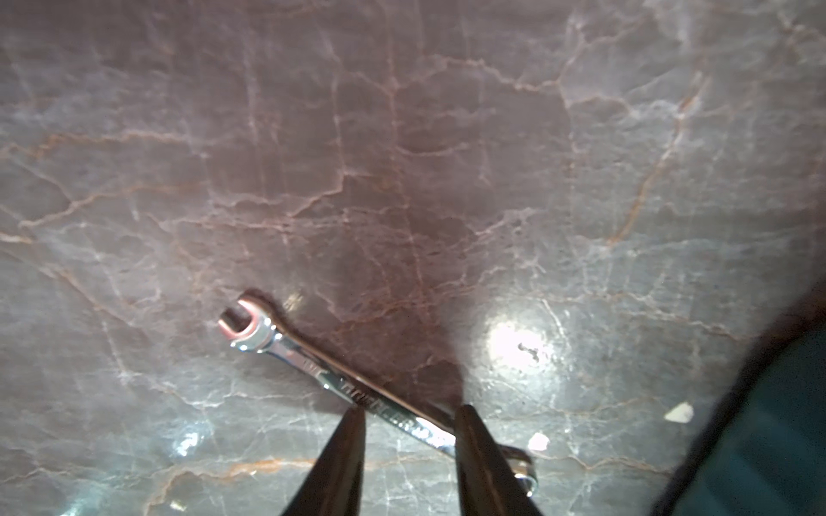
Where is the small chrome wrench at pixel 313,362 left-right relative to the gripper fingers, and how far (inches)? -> 1.3 inches left
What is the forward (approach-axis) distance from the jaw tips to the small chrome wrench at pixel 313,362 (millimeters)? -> approximately 8 millimeters
